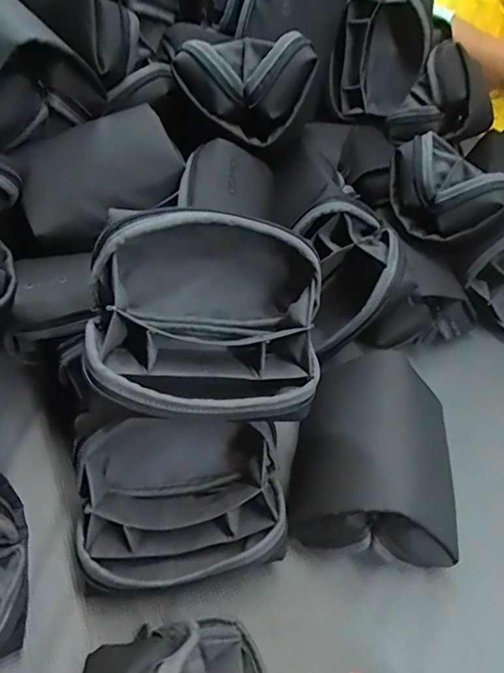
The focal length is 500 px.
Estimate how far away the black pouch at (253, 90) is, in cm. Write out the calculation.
Edge pixels: (171, 69), (316, 69)
Actual size: about 14.2 cm
Size in the image = 316 - 171 = 145 px
Distance = focal length * actual size / size in the image = 500 * 14.2 / 145 = 49.0 cm
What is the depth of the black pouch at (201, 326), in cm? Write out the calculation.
Edge pixels: (86, 326), (312, 326)
Actual size: about 15.8 cm
Size in the image = 312 - 86 = 226 px
Distance = focal length * actual size / size in the image = 500 * 15.8 / 226 = 35.0 cm
